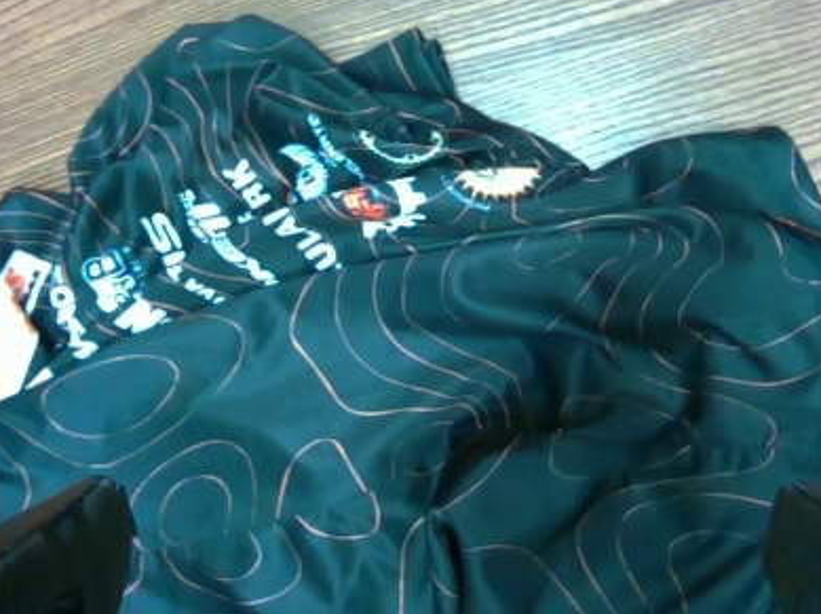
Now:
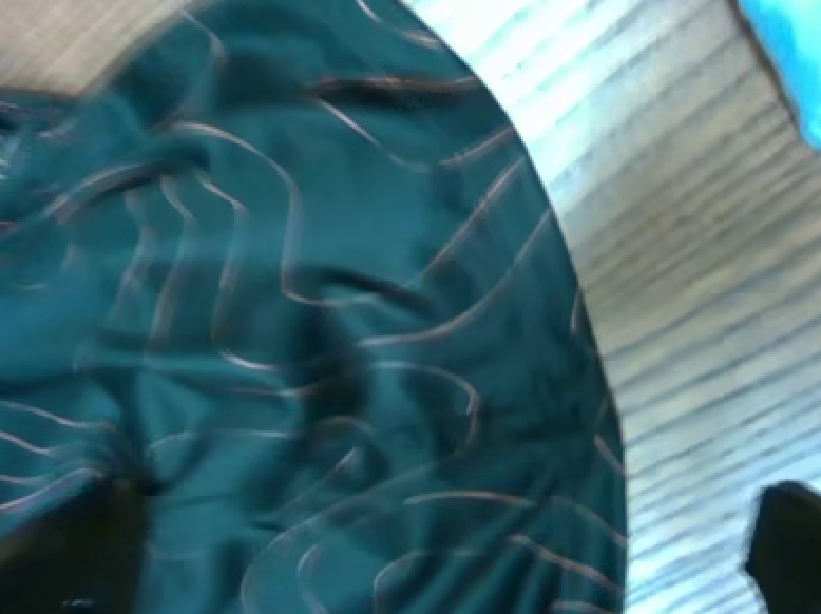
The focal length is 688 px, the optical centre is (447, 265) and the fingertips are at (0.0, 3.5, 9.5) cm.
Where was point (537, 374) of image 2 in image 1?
out of view
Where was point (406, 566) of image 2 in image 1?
[699, 538]
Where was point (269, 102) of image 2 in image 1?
[722, 210]
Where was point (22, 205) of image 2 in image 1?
[542, 215]
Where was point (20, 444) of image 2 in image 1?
[449, 370]
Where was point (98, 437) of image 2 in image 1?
[511, 383]
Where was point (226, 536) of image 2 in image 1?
[605, 474]
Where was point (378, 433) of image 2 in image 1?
[703, 441]
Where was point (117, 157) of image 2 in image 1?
[622, 208]
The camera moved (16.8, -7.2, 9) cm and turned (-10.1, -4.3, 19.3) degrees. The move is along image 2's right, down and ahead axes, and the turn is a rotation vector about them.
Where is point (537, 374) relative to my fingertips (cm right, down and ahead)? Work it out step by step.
In image 1: out of view, so can't triangulate
Depth: about 20.0 cm
Right of the camera = (x - centre x) * depth / focal length = (537 - 447) * 20.0 / 688 = 2.6 cm
Down from the camera = (y - centre y) * depth / focal length = (374 - 265) * 20.0 / 688 = 3.2 cm
Offset = (right, down, depth) - fingertips = (2.6, 3.2, 20.0) - (0.0, 3.5, 9.5) = (2.6, -0.3, 10.5) cm
Would the fingertips close on that exact spot? no
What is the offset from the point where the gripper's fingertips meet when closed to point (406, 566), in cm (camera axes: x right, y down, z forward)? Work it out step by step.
In image 1: (699, 538)
Lens distortion: small
Without the rotation = (699, 538) rotated by (10.1, 4.3, -19.3) degrees = (803, 310)
Disparity in x = 803 - 406 = 397 px
Pixels from centre = 803 - 447 = 356 px
Depth = (focal length * move right - pixels from centre * move ahead) / disparity = (688 * 16.8 - 356 * 9) / 397 = (11558.4 - 3204) / 397 = 8354.4 / 397 = 21.0 cm
Right of the camera = (x - centre x) * depth / focal length = (406 - 447) * 21.0 / 688 = -1.3 cm
Down from the camera = (y - centre y) * depth / focal length = (566 - 265) * 21.0 / 688 = 9.2 cm
Offset = (right, down, depth) - fingertips = (-1.3, 9.2, 21.0) - (0.0, 3.5, 9.5) = (-1.3, 5.7, 11.5) cm
Would the fingertips close on that exact spot? no
